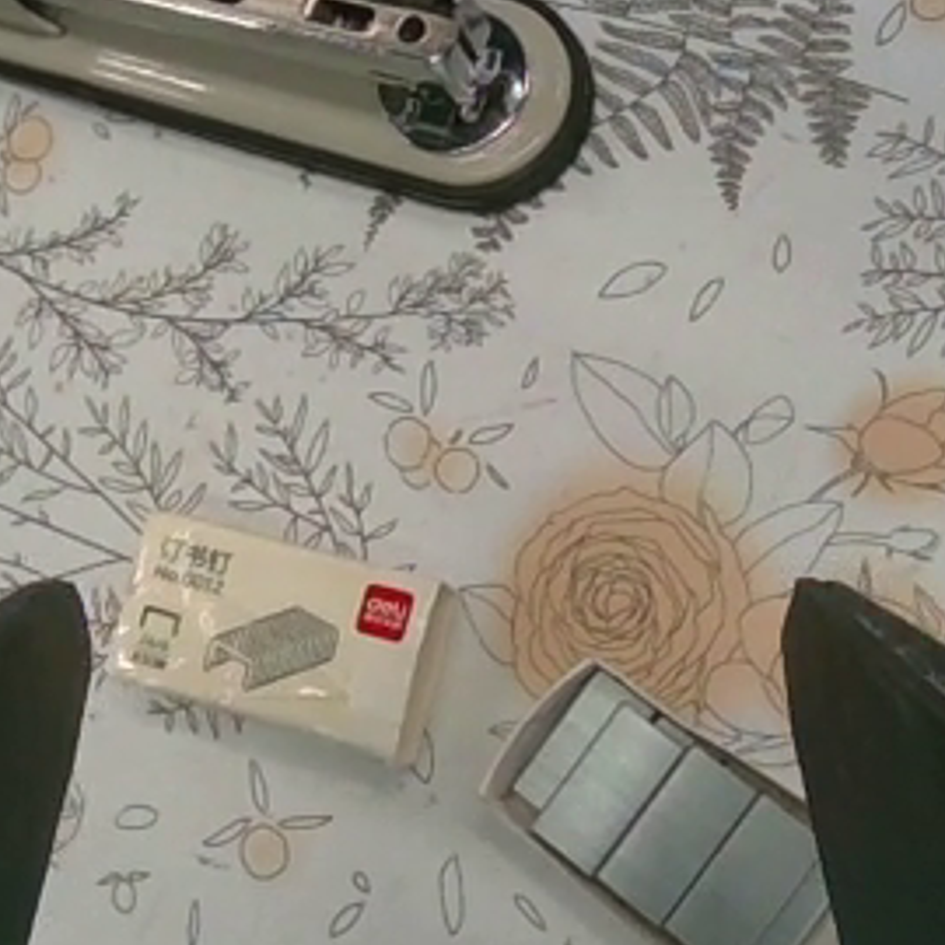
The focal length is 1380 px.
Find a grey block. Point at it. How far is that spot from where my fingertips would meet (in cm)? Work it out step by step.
Where the fingertips would meet: pixel (433, 612), depth ≈ 14.9 cm
Grey block: pixel (698, 806), depth ≈ 21.4 cm
Ahead = object depth − fingertip depth = 21.4 − 14.9 = 6.5 cm
Right of the fingertips ≈ 4.1 cm
Down from the fingertips ≈ 3.9 cm
Distance = √(ahead² + right² + down²) = √(6.5² + 4.1² + 3.9²) = 8.6 cm
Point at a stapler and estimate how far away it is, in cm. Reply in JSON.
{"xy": [418, 85], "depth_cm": 23.6}
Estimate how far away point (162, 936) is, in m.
0.24
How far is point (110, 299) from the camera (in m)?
0.27
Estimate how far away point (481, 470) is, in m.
0.25
